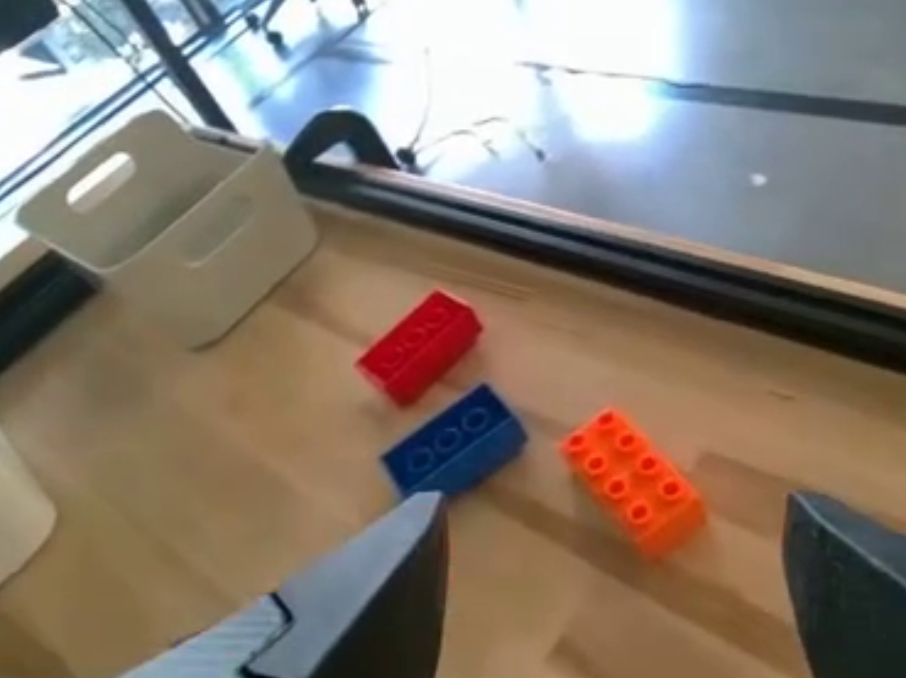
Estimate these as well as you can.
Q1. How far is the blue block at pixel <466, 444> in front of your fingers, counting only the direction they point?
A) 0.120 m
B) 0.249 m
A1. B) 0.249 m

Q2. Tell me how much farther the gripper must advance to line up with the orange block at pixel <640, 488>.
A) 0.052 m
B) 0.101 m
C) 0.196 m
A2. C) 0.196 m

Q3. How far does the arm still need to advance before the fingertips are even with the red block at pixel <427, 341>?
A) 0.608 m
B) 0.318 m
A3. B) 0.318 m

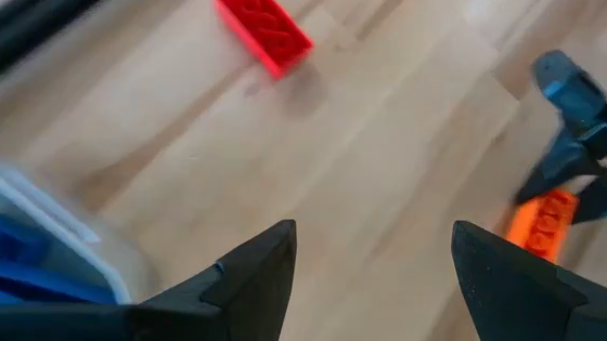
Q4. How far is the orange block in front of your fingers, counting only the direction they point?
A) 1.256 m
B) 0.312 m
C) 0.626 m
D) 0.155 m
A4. D) 0.155 m

